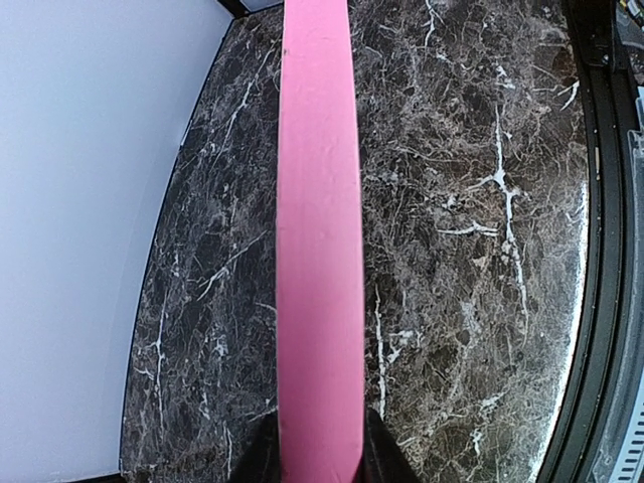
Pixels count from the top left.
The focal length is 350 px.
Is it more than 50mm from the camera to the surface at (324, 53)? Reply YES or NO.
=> YES
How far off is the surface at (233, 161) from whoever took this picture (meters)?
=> 0.574
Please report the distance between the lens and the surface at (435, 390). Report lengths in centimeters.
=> 34.2
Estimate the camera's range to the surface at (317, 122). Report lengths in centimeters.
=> 8.4
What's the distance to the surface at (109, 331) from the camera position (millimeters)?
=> 592
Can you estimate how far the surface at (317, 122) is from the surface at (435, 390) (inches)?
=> 13.7
